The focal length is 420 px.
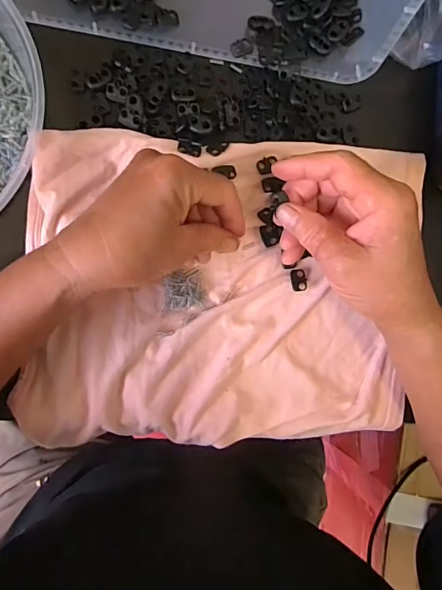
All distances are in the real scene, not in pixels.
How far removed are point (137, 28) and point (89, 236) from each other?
201 mm

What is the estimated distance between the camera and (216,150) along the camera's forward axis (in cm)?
32.6

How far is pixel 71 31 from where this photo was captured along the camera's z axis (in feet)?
1.05

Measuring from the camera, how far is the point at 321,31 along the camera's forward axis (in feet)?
1.11

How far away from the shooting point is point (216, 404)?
31.8 centimetres

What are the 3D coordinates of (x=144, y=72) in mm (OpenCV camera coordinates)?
(-60, -174, 325)

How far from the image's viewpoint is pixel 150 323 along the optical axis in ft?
1.03

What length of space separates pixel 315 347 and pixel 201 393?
99 millimetres

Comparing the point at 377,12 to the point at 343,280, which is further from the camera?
the point at 377,12

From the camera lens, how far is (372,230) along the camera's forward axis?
0.780ft

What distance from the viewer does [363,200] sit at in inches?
9.30

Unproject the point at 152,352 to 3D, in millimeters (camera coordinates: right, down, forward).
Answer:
(-51, 42, 313)

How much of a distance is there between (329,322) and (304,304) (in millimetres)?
28

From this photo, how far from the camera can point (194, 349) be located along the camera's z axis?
318 mm

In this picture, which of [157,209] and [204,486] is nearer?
[157,209]

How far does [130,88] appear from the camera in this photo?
0.32 metres

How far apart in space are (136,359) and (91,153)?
0.502ft

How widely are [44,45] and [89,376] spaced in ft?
0.83

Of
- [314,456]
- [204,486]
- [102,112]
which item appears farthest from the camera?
[314,456]

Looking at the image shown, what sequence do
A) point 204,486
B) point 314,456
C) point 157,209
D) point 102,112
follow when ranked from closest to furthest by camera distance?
point 157,209, point 102,112, point 204,486, point 314,456

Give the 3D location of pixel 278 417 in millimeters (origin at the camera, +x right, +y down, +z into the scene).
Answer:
(45, 96, 329)

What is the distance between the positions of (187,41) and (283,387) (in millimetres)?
284

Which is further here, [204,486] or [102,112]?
[204,486]
